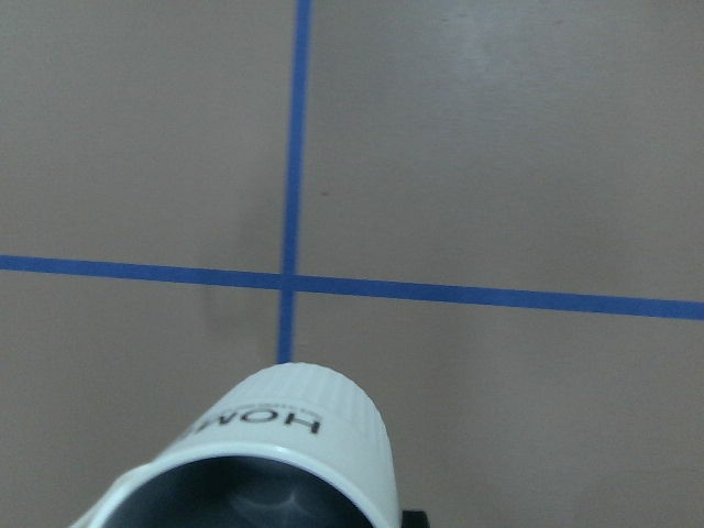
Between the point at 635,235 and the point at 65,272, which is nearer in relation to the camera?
the point at 635,235

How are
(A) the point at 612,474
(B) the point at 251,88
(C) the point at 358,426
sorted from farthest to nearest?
(B) the point at 251,88 > (A) the point at 612,474 > (C) the point at 358,426

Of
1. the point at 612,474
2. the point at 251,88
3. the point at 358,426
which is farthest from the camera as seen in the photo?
the point at 251,88

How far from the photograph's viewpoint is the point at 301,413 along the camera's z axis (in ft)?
0.41

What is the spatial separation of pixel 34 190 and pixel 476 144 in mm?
294

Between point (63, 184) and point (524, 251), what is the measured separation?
30.2cm

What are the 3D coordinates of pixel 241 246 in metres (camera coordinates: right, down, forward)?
(-0.071, -0.010, 0.322)

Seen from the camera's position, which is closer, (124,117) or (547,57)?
(547,57)

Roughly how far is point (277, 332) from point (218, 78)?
0.550 ft

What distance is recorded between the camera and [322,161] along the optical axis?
1.037 feet

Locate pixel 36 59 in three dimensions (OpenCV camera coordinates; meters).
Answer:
(-0.217, -0.139, 0.348)

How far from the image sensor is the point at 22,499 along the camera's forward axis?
340mm

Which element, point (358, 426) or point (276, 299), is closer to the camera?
point (358, 426)

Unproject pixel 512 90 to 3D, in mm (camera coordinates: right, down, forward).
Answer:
(94, -102, 301)

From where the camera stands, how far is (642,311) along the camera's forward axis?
0.942 feet

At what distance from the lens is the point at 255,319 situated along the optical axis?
0.32 metres

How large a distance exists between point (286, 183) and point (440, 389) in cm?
15.8

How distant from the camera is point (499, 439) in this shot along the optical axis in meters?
0.30

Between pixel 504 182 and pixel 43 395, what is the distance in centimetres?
32.9

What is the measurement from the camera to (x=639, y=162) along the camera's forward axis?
0.950 ft

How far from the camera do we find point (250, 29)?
0.33m

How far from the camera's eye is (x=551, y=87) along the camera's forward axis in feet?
0.98

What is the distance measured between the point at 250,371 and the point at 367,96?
7.31 inches
